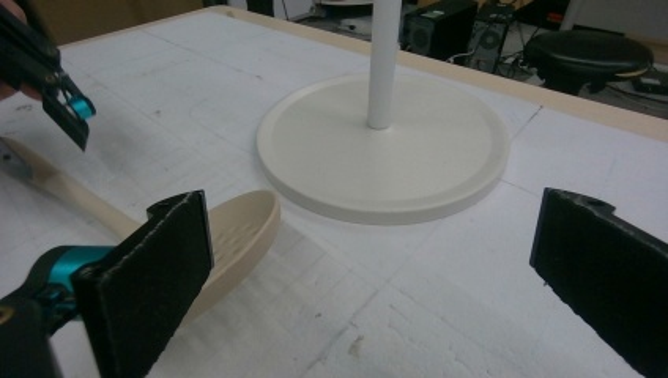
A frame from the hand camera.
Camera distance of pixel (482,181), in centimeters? approx. 22.6 cm
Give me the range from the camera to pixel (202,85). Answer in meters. approx. 0.392 m
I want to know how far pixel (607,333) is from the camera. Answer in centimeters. approx. 7.0 cm
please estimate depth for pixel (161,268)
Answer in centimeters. approx. 6.6 cm
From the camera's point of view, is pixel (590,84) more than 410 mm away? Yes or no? yes
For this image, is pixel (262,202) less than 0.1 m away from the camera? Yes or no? no
